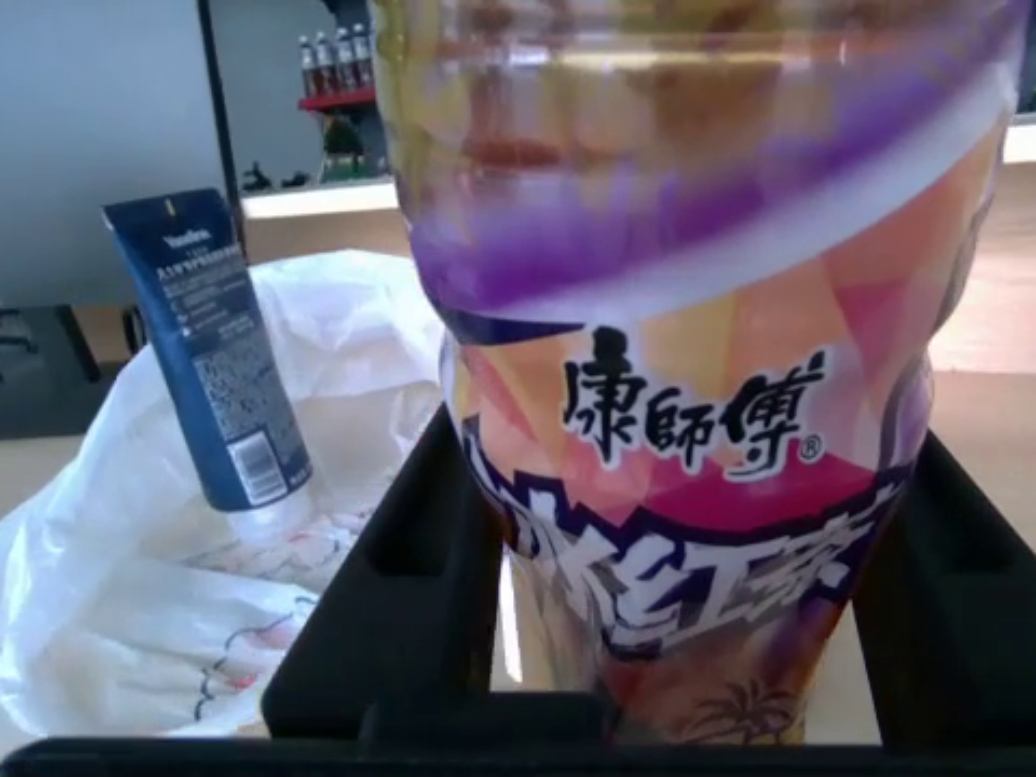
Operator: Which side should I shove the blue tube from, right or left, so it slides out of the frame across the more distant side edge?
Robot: left
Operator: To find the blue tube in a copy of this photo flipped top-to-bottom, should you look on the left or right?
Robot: left
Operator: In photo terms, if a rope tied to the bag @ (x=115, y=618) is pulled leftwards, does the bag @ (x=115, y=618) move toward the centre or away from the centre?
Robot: away from the centre
